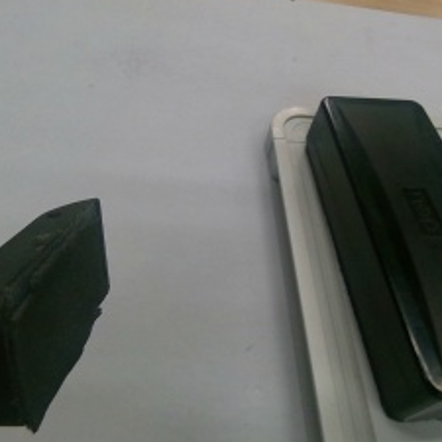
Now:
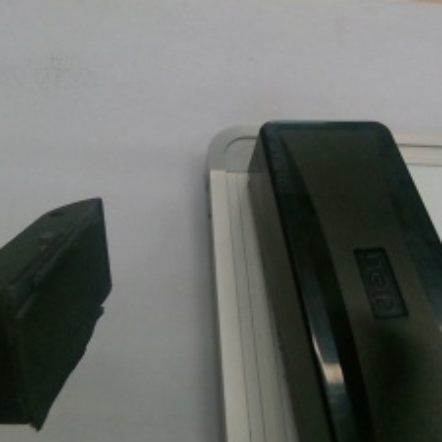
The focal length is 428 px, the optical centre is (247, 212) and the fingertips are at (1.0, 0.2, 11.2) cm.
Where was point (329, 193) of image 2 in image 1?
[380, 149]
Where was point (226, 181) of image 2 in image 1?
[288, 149]
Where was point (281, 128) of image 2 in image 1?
[338, 101]
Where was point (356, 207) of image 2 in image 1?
[401, 159]
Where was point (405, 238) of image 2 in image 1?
[441, 183]
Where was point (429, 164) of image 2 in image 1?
out of view
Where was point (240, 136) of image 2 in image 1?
[295, 115]
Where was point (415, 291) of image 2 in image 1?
out of view
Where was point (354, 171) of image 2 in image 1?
[398, 135]
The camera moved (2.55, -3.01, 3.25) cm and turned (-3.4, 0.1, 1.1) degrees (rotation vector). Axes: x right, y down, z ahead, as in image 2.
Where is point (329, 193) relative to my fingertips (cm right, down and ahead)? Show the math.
Same point in image 1: (380, 149)
Lens distortion: small
Without the rotation = (380, 149) rotated by (3.4, -0.1, -1.1) degrees = (379, 120)
Shift in y = 120 - 193 = -73 px
Pixels from centre = 120 - 212 = -92 px
Depth = (focal length · move down - pixels from centre · move ahead) / shift = (428 · (-3.01) - (-92) · 3.25) / (-73) = (-1288.28 - (-299)) / (-73) = -989.28 / (-73) = 13.6 cm
Right of the camera = (x - centre x) · depth / focal length = (329 - 247) · 13.6 / 428 = 2.6 cm
Down from the camera = (y - centre y) · depth / focal length = (193 - 212) · 13.6 / 428 = -0.6 cm
Offset = (right, down, depth) - fingertips = (2.6, -0.6, 13.6) - (1.0, 0.2, 11.2) = (1.6, -0.8, 2.4) cm
Between the fingers? no
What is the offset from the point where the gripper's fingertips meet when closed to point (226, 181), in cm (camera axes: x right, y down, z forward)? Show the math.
Same point in image 1: (288, 149)
Lens distortion: small
Without the rotation = (288, 149) rotated by (3.4, -0.1, -1.1) degrees = (286, 122)
Shift in x = 286 - 226 = 60 px
Pixels from centre = 286 - 247 = 39 px
Depth = (focal length · move right - pixels from centre · move ahead) / shift = (428 · 2.55 - 39 · 3.25) / 60 = (1091.4 - 126.75) / 60 = 964.65 / 60 = 16.1 cm
Right of the camera = (x - centre x) · depth / focal length = (226 - 247) · 16.1 / 428 = -0.8 cm
Down from the camera = (y - centre y) · depth / focal length = (181 - 212) · 16.1 / 428 = -1.2 cm
Offset = (right, down, depth) - fingertips = (-0.8, -1.2, 16.1) - (1.0, 0.2, 11.2) = (-1.8, -1.4, 4.9) cm
Between the fingers? no
